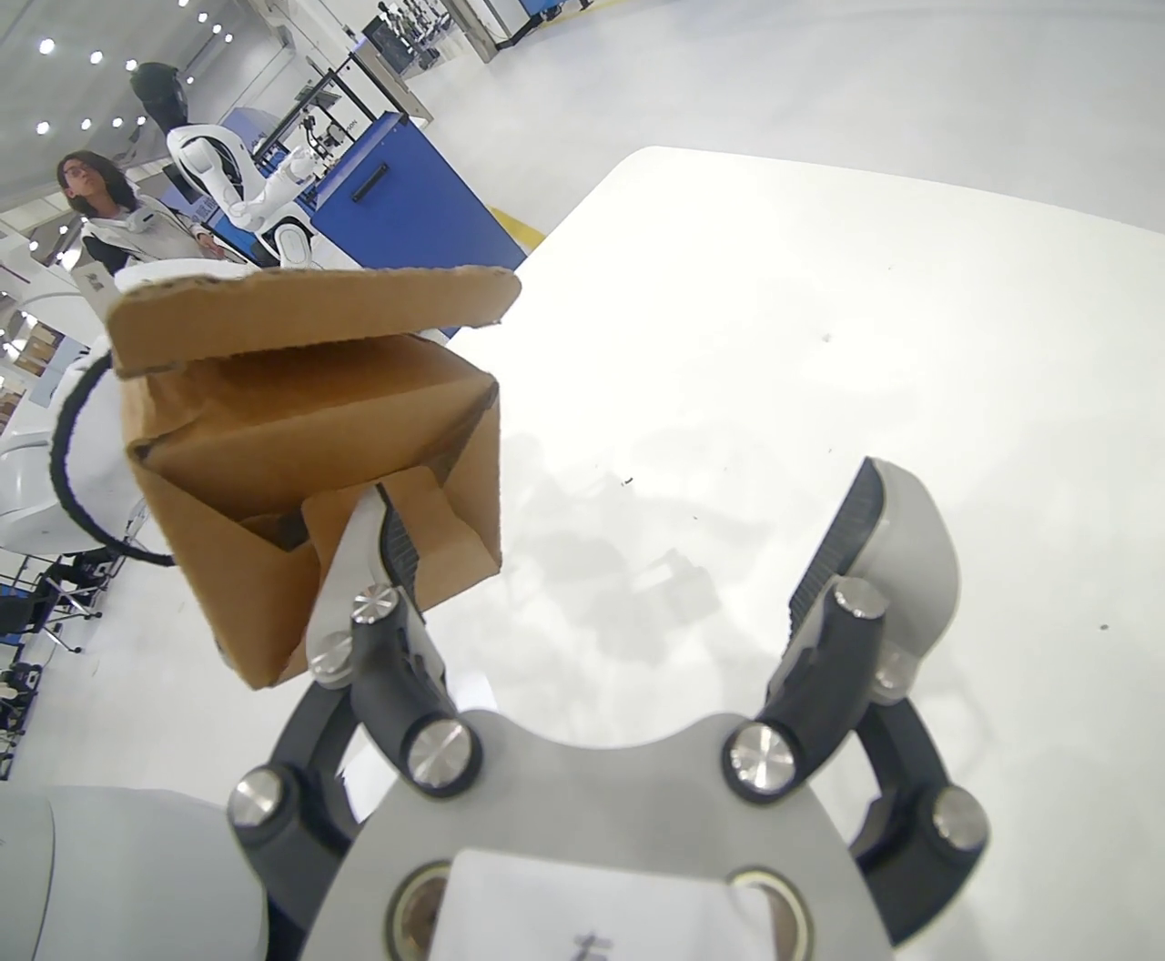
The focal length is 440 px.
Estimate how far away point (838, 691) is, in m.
0.061
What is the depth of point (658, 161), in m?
0.638
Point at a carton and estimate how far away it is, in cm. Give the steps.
Position in the image: (300, 428)
Opposite edges: (140, 489), (500, 461)
Span in pixels = sqrt((500 - 140)^2 + (489 - 461)^2) = 361 px
Physical span ≈ 9.0 cm
Depth = focal length * physical span / span in pixels = 440 * 9.0 / 361 = 11.0 cm
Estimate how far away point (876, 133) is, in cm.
142.0
